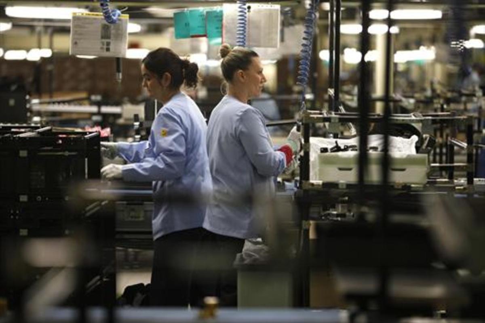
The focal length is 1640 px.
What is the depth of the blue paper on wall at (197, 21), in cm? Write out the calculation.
Edge pixels: (197, 8), (197, 36)
True span ≈ 18.7 cm
Span in pixels = 36 − 8 = 28 px
Distance = focal length × true span / span in pixels = 1640 × 18.7 / 28 = 1095.3 cm
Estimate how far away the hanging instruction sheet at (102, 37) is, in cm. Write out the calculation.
Edge pixels: (70, 35), (128, 35)
True span ≈ 36.8 cm
Span in pixels = 128 − 70 = 58 px
Distance = focal length × true span / span in pixels = 1640 × 36.8 / 58 = 1040.6 cm
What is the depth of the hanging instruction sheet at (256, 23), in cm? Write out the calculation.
Edge pixels: (222, 28), (280, 28)
True span ≈ 37.5 cm
Span in pixels = 280 − 222 = 58 px
Distance = focal length × true span / span in pixels = 1640 × 37.5 / 58 = 1060.3 cm
